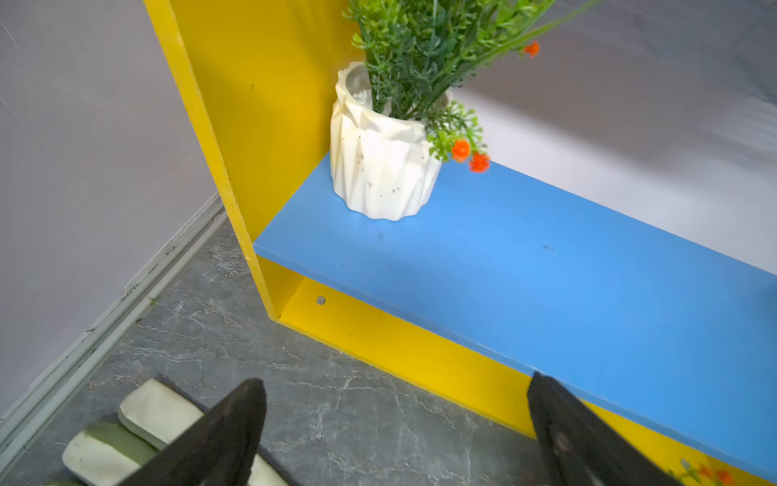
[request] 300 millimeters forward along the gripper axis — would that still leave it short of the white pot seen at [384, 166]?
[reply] nope
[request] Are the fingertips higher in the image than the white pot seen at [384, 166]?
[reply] nope
